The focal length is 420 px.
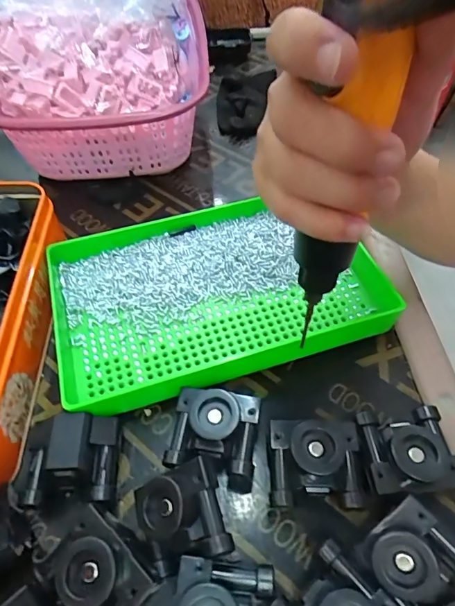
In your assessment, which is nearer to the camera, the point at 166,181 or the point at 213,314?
the point at 213,314

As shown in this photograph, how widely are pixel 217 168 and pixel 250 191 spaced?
50mm

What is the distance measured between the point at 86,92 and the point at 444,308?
0.52 meters

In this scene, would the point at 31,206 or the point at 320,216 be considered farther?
the point at 31,206

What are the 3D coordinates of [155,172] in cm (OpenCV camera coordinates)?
(-7.7, -13.9, 44.1)

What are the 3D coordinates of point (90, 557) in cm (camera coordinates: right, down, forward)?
(-7.1, 13.2, 21.5)

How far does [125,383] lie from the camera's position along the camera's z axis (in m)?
0.30

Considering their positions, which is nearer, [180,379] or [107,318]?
[180,379]

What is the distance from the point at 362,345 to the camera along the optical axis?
0.32 metres

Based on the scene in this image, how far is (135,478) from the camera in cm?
26.9

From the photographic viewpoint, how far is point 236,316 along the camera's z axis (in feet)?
1.07

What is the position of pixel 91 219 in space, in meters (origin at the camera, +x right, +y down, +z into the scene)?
(-0.134, -0.082, 0.409)

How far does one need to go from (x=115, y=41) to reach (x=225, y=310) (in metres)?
0.28

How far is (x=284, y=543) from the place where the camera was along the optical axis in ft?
0.81

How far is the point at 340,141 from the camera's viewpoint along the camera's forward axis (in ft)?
0.49

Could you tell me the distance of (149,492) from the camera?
0.760 ft

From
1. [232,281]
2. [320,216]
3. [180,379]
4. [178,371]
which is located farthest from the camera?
[232,281]

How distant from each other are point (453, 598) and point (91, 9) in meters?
0.50

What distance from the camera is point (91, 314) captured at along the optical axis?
0.33 meters

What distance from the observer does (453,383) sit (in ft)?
0.96

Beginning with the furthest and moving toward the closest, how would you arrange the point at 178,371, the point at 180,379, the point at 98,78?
1. the point at 98,78
2. the point at 178,371
3. the point at 180,379

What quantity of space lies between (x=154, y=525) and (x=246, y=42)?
1.995 feet

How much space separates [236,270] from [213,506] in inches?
7.09
